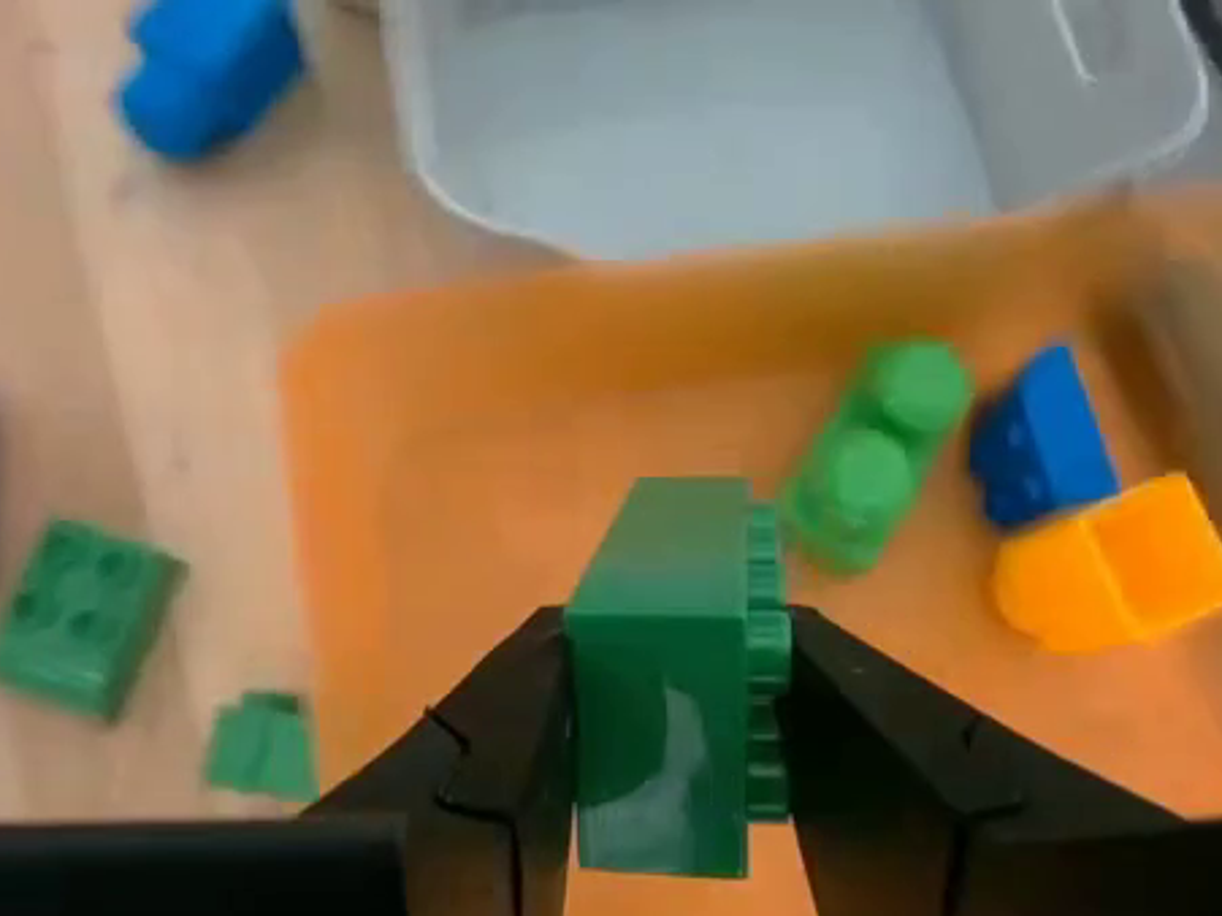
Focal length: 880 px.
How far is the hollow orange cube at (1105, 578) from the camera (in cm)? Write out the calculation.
True size ~ 5.6 cm
Edges: (1005, 620), (1216, 534)
Apparent size = sqrt((1216 - 1005)**2 + (620 - 534)**2) = 228 px
Depth = focal length * true size / apparent size = 880 * 5.6 / 228 = 21.6 cm
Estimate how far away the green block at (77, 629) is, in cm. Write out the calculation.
True size ~ 4.4 cm
Edges: (48, 700), (116, 538)
Apparent size = sqrt((116 - 48)**2 + (700 - 538)**2) = 176 px
Depth = focal length * true size / apparent size = 880 * 4.4 / 176 = 22.0 cm
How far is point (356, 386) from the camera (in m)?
0.217
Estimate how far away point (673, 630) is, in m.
0.087
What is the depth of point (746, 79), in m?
0.300
